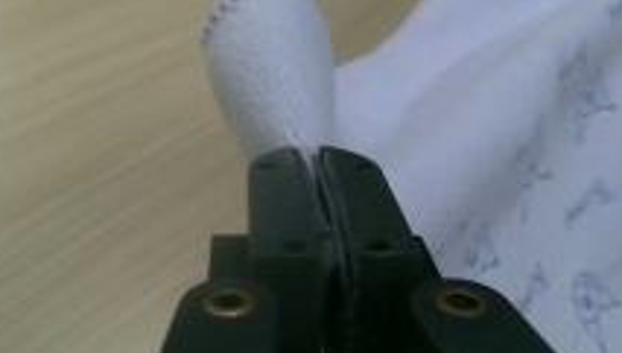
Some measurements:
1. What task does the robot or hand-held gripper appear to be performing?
Gripping a piece of white fabric
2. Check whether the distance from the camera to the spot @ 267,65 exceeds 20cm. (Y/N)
N
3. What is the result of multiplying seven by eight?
Seven multiplied by eight equals fifty-six.
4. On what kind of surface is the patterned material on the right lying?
On a light wood-grain surface
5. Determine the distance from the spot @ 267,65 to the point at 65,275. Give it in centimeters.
A straight line from the spot @ 267,65 to the point at 65,275 would be 11.4cm long.
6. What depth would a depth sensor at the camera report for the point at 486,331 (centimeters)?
The point at 486,331 sits 6.9cm from the camera.
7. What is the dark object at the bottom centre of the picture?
It is a black gripper with two jaws closed together.
